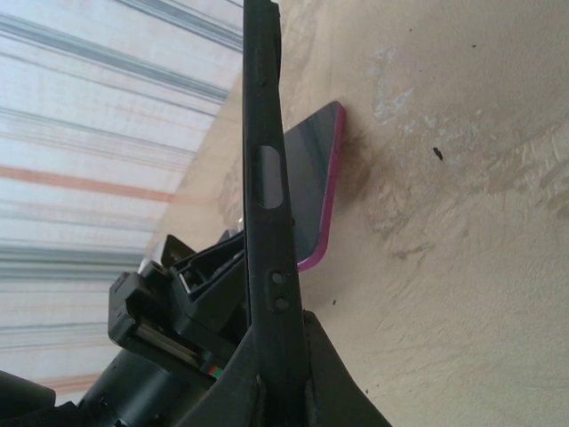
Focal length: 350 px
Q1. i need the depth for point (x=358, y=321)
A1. About 23 cm

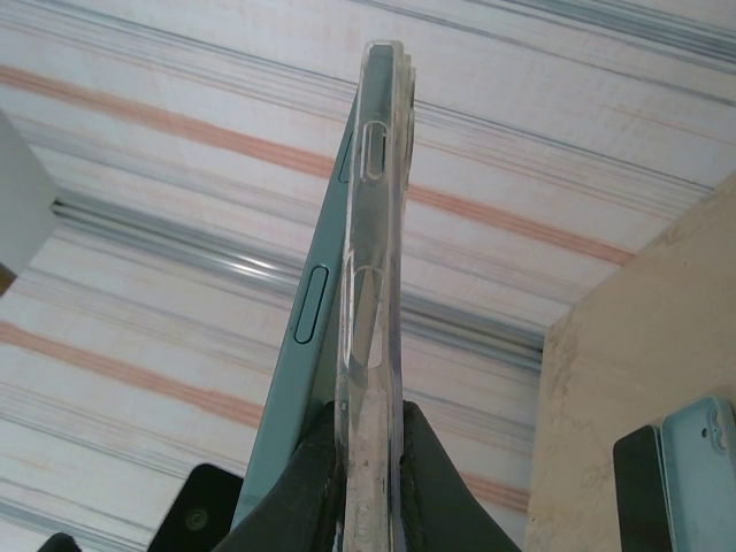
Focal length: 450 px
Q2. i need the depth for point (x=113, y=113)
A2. About 63 cm

